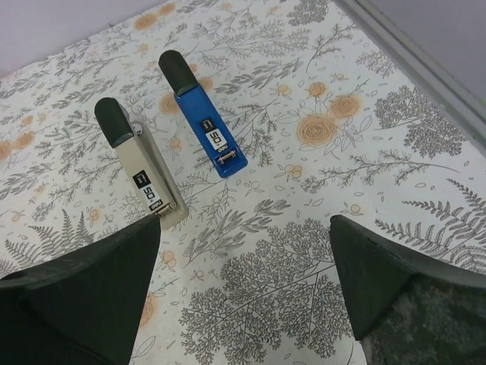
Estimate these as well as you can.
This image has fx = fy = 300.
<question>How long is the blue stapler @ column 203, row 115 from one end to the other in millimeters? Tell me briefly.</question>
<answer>Probably 153mm.</answer>
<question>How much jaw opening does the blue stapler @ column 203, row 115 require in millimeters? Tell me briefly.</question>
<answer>That'd be about 30mm.</answer>
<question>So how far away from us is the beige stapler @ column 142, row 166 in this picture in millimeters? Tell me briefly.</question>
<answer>278mm, roughly.</answer>
